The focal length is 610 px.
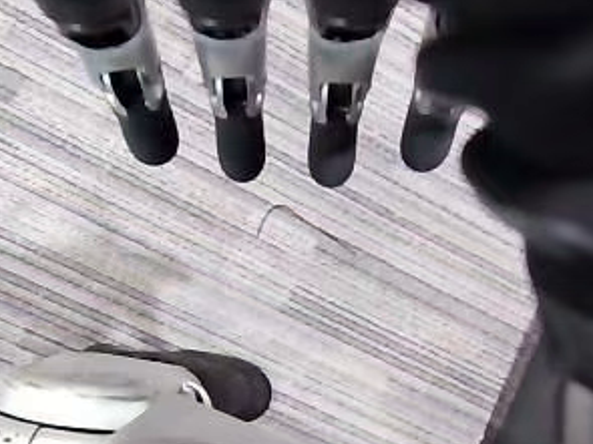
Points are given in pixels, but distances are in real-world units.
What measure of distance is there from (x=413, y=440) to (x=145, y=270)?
328mm

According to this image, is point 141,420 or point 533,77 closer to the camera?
point 533,77

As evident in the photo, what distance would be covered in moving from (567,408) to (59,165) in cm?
58.7

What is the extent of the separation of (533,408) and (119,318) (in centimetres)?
43.0

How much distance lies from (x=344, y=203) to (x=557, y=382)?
579 mm

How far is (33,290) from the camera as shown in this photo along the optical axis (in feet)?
1.868

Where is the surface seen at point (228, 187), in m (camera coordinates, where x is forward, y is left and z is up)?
(0.628, 0.068, 0.033)

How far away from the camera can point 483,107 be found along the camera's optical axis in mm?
66

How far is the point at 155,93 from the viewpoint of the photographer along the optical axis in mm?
164

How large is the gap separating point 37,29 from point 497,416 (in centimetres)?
60.9

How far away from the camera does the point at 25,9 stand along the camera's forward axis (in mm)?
615

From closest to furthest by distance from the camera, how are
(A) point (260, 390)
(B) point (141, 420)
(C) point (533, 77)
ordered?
(C) point (533, 77) < (B) point (141, 420) < (A) point (260, 390)

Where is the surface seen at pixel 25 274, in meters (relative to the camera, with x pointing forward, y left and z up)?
(0.571, 0.252, -0.050)

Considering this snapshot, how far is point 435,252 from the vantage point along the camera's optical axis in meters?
0.664

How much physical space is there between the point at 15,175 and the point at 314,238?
0.956ft

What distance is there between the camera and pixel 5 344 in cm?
55.5

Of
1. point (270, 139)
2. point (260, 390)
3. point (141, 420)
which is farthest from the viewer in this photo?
point (270, 139)

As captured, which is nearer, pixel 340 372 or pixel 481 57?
pixel 481 57

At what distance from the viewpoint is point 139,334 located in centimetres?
58.1

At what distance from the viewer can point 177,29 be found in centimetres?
64.5

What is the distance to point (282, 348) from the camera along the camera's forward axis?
60.8 centimetres

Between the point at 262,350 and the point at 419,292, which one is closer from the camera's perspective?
the point at 262,350

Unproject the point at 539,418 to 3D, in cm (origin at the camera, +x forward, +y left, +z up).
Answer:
(58.7, -24.6, -19.8)
